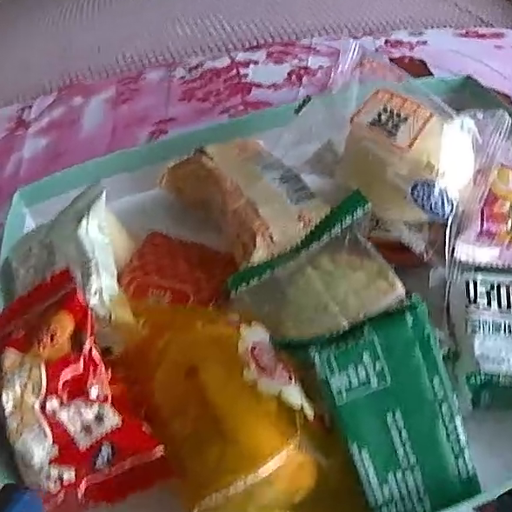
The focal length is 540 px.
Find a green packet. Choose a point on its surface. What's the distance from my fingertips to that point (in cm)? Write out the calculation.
Where the fingertips would meet: at (266, 479), depth ~ 12.9 cm
Green packet: at (380, 376), depth ~ 16.8 cm
Ahead = object depth - fingertip depth = 16.8 - 12.9 = 3.9 cm
Right of the fingertips ~ 3.7 cm
Down from the fingertips ~ -2.2 cm
Distance = sqrt(ahead**2 + right**2 + down**2) = sqrt(3.9**2 + 3.7**2 + (-2.2)**2) = 5.8 cm
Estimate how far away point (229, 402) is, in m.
0.173
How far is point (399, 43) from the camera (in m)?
0.374
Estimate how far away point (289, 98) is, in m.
0.341
